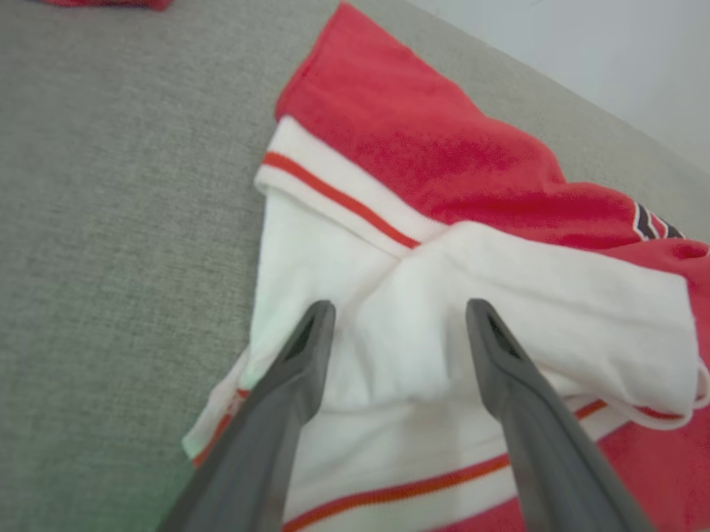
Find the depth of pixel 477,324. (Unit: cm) 8.8 centimetres
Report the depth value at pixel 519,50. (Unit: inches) 21.8 inches
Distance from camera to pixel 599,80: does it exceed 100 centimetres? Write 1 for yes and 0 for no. 0
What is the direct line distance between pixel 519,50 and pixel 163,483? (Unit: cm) 68.6 centimetres
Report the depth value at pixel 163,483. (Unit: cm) 8.1 centimetres
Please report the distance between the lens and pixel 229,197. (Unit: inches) 4.5 inches
